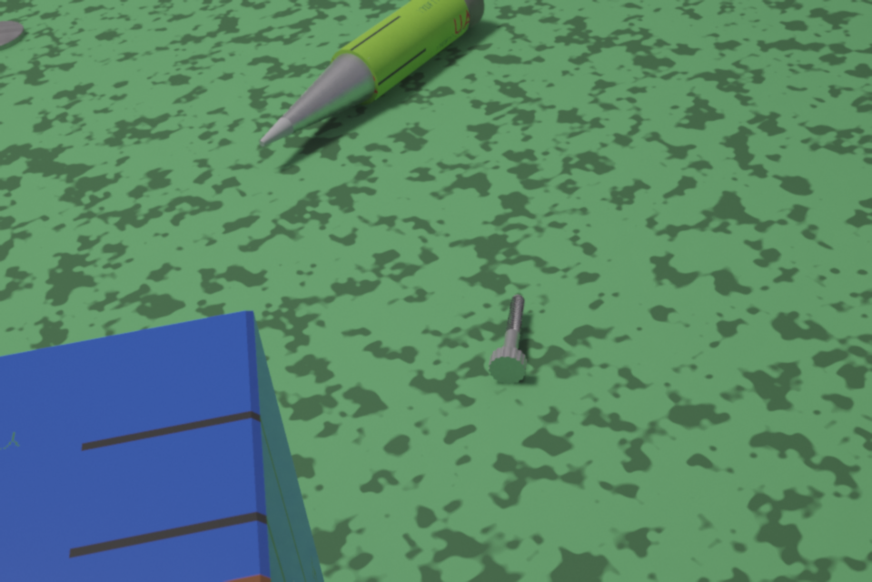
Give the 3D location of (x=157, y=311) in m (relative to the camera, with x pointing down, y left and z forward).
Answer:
(0.005, 0.061, 0.253)

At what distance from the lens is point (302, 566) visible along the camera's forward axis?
0.447ft

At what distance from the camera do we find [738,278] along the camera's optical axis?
0.240 metres

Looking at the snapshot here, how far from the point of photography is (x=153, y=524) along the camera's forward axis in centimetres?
10.8

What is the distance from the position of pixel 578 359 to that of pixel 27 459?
0.129 m

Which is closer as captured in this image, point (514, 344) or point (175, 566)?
point (175, 566)

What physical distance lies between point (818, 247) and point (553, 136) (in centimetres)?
7.7

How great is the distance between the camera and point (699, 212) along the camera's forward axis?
0.260 m

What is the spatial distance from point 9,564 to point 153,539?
1.3 centimetres

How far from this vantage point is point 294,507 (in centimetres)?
14.0

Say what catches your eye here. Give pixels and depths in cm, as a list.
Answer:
- bolt [510,356]: 21.8 cm

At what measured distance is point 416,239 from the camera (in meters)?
0.264

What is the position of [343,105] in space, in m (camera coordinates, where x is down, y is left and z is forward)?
(-0.049, 0.025, 0.305)

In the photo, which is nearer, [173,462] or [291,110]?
[173,462]

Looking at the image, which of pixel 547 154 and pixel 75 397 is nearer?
pixel 75 397

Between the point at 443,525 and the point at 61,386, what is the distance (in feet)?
0.286

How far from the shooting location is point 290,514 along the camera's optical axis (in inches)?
5.22

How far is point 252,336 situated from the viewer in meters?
0.130
